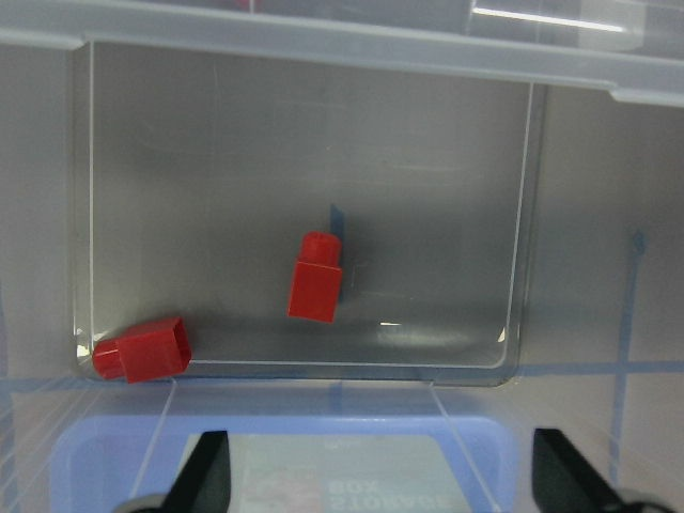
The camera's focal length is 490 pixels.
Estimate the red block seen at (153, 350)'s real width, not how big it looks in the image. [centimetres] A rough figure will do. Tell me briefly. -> Probably around 4 centimeters.
